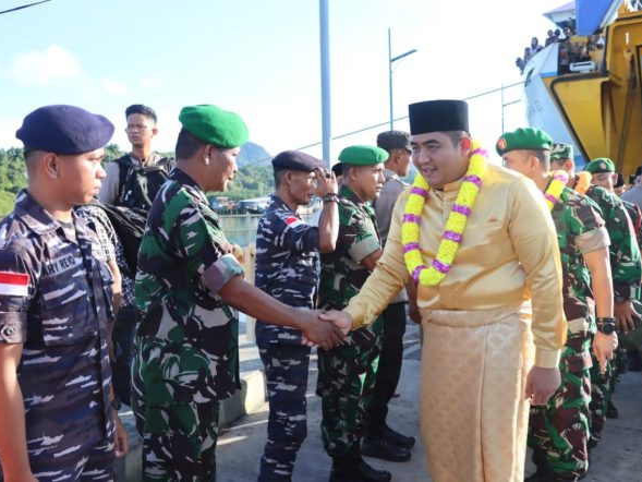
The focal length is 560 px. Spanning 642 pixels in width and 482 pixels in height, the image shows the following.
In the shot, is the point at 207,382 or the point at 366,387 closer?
the point at 207,382

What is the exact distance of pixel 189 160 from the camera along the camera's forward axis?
7.08 feet

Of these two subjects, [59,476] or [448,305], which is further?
[448,305]

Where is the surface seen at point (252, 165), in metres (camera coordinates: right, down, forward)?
(-1.42, -1.56, 11.47)

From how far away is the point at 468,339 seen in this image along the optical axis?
222cm

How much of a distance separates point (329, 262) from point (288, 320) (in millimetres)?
1073

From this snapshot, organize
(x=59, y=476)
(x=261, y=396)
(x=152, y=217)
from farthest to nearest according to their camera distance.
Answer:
(x=261, y=396), (x=152, y=217), (x=59, y=476)

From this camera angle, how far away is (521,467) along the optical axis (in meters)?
2.30

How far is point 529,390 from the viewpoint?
2.21m

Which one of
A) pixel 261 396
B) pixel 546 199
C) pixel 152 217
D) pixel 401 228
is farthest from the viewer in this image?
pixel 261 396

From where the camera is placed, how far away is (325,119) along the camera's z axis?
6.86 m

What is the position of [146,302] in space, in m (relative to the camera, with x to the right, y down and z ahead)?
(-0.67, 0.24, 2.14)

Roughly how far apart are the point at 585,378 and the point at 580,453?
0.40m

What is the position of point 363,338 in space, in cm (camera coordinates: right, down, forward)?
(25, 56, 320)

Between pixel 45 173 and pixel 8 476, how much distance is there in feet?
2.80

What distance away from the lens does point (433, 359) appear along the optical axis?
2338 mm

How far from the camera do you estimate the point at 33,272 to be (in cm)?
155

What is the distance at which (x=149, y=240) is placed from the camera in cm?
209

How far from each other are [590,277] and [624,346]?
1.33 meters

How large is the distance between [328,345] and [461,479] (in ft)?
2.52

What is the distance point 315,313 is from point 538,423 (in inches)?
61.9

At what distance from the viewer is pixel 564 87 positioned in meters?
8.89

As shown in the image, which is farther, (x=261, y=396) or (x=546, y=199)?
(x=261, y=396)
